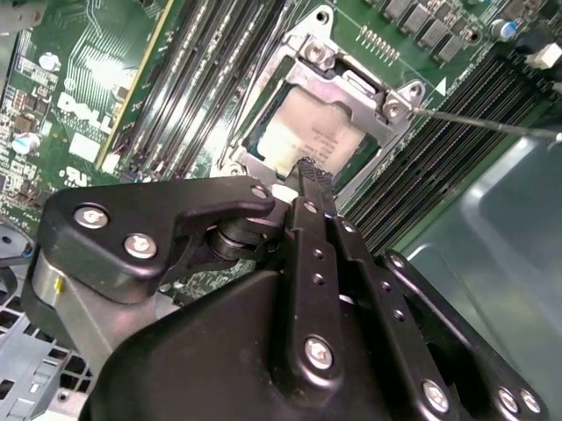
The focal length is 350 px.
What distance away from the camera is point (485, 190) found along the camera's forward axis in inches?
7.41

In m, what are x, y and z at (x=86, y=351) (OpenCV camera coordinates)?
(-0.037, 0.027, 0.065)

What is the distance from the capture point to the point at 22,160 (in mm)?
182

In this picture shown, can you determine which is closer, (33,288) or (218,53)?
(33,288)

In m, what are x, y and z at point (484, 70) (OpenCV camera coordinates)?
(0.094, -0.063, 0.157)

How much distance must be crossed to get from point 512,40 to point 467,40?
17mm

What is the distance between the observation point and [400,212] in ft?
0.651

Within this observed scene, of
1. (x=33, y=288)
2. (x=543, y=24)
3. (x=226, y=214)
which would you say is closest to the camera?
(x=33, y=288)

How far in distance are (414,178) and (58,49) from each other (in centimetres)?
18.3

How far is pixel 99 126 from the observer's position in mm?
173

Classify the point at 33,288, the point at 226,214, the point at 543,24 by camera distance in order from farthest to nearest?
the point at 543,24 > the point at 226,214 > the point at 33,288

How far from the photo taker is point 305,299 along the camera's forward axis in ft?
0.242

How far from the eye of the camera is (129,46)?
0.154 m

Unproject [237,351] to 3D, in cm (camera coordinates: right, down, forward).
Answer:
(-0.8, 2.6, 6.3)

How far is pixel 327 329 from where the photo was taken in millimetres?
69

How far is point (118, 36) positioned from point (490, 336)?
20.7 centimetres

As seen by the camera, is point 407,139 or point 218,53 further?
point 407,139

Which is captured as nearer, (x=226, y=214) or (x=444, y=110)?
(x=226, y=214)

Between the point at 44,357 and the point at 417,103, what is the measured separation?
0.268 metres

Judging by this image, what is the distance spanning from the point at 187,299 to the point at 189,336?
184mm

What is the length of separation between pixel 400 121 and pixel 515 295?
0.092 meters

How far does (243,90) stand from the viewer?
0.164 m

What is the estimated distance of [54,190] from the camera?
0.629 feet
